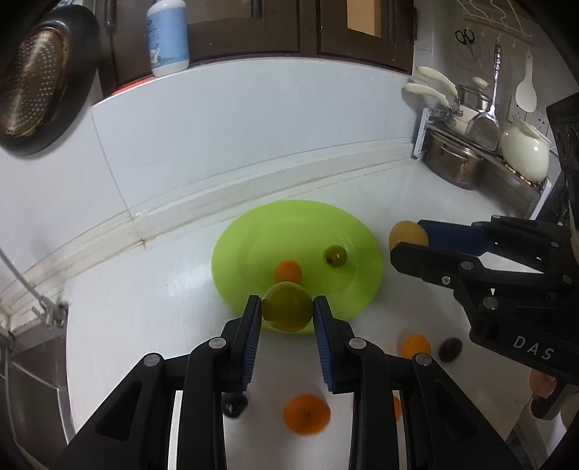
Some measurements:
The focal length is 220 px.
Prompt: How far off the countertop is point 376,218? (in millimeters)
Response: 0 millimetres

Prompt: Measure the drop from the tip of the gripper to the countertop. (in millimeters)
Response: 109 millimetres

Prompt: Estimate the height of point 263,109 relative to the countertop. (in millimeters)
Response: 157 millimetres

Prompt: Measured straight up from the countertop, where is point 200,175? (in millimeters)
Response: 72 millimetres

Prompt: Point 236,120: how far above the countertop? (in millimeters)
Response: 146 millimetres

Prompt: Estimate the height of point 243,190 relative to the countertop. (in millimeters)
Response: 24 millimetres

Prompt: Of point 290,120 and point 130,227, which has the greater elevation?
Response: point 290,120

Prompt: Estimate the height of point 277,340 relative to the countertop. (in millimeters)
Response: 0 millimetres

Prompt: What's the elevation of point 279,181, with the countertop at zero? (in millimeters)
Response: 20 millimetres

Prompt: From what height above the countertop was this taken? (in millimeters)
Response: 227 millimetres

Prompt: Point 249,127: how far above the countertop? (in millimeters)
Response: 130 millimetres

